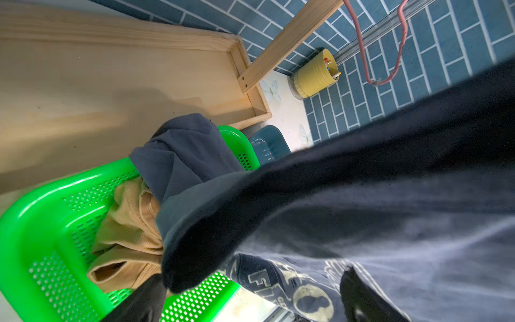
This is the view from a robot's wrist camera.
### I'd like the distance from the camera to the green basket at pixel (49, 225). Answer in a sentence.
The green basket has a depth from the camera of 224 mm.

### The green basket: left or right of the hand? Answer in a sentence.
In this image, the green basket sits on the gripper's left.

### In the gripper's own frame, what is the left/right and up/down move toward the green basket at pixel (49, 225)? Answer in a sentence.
The sideways and vertical offset from the gripper's axis to the green basket at pixel (49, 225) is 253 mm left and 67 mm down.

